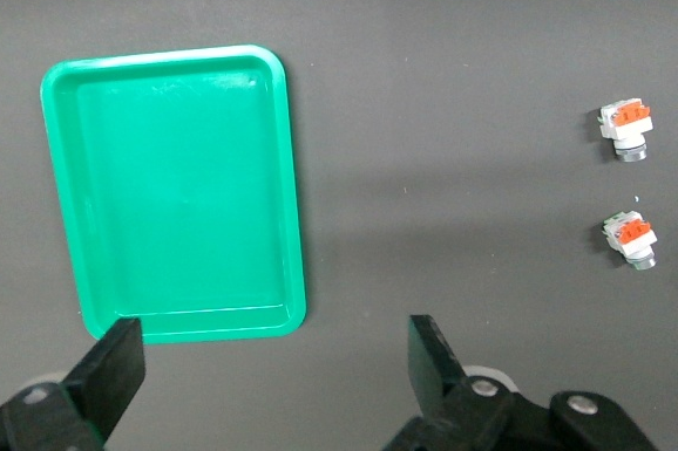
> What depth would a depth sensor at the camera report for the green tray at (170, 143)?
approximately 518 mm
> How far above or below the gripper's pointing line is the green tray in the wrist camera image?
67 mm up
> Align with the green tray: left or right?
left
